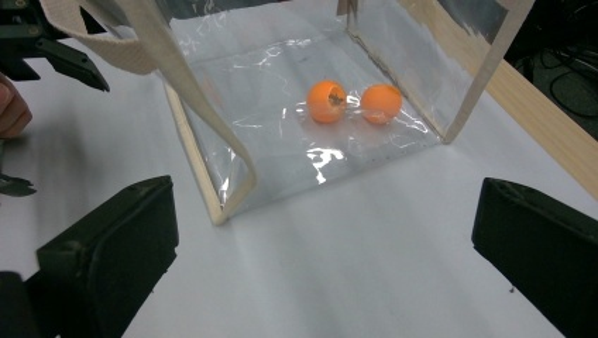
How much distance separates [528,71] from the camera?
53.03 inches

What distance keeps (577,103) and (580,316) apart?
167.0 centimetres

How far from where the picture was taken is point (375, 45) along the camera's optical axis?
14.88 inches

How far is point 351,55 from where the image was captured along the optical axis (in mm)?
380

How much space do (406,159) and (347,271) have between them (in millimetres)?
127

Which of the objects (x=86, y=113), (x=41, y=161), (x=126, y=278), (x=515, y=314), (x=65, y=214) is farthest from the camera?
(x=86, y=113)

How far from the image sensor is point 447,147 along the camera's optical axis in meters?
0.312

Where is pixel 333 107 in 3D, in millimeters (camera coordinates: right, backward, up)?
(36, -305, 62)

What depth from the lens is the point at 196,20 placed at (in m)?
0.389

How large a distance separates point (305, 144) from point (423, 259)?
0.147 metres

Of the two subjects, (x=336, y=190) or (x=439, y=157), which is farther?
(x=439, y=157)

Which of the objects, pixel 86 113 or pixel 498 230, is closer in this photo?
pixel 498 230

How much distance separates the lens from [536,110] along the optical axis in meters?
0.375

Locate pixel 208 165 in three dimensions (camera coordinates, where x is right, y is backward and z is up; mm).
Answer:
(-82, -282, 4)

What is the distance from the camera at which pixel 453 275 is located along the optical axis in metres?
0.243

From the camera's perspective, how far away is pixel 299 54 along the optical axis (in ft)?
1.226

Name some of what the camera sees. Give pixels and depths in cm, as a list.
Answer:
- bag wall [203, 175]: 27.3 cm
- fruits [326, 100]: 29.8 cm

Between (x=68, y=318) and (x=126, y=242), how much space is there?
0.016m
